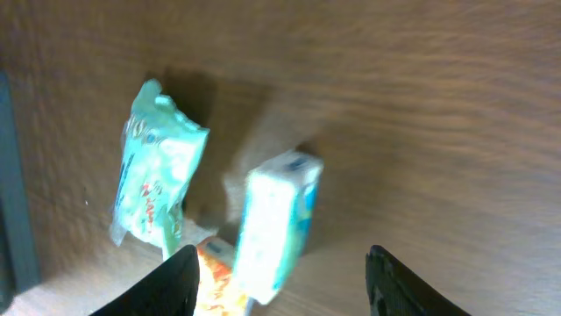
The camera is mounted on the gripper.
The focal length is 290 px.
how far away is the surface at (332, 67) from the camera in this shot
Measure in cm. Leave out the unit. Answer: 16.4
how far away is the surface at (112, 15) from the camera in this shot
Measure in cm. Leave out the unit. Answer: 23.5
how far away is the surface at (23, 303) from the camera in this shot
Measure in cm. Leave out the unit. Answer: 44.8
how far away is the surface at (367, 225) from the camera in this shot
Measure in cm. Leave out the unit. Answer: 17.4
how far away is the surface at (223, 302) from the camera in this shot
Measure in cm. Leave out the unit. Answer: 20.6
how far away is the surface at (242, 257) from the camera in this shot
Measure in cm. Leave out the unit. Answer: 15.5
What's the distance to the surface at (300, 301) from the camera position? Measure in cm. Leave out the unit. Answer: 20.8
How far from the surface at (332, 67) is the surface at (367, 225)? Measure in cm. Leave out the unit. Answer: 9.7
